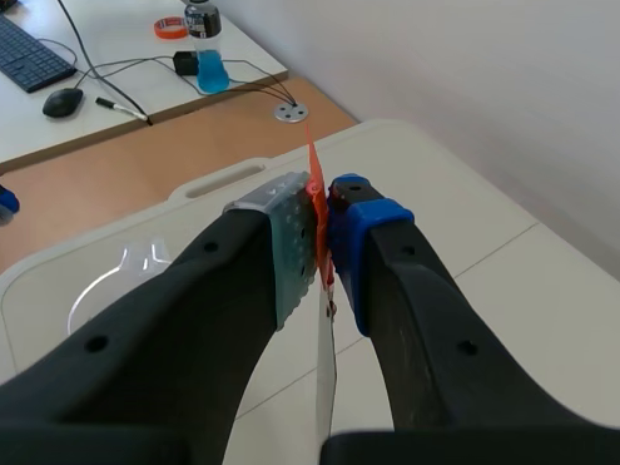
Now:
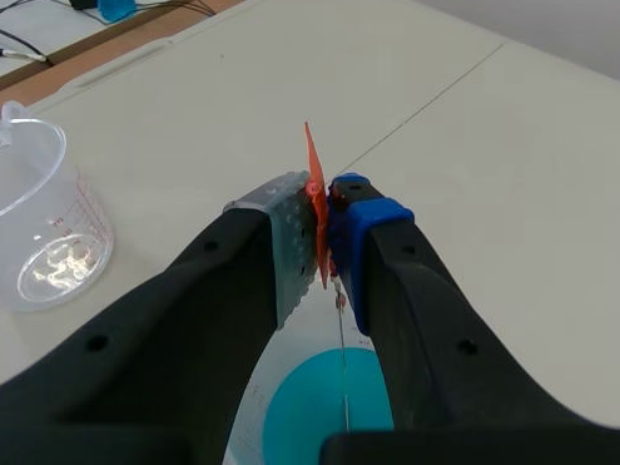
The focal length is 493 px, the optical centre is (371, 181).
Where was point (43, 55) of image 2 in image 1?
[145, 115]
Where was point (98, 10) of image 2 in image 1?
[196, 79]
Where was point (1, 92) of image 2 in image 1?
[106, 142]
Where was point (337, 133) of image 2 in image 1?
hidden
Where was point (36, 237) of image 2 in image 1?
hidden
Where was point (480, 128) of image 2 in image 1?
[498, 306]
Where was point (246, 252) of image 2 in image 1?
on the gripper
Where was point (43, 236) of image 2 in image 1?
hidden
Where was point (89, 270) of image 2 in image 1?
hidden
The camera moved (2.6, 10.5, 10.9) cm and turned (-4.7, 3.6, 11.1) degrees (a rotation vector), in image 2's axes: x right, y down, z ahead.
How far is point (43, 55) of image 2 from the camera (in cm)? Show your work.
Match in image 1: (145, 115)
Lens distortion: too large to triangulate
Depth ≈ 86.1 cm
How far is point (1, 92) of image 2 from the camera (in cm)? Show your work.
Match in image 1: (106, 142)
Lens distortion: too large to triangulate
Depth ≈ 81.7 cm
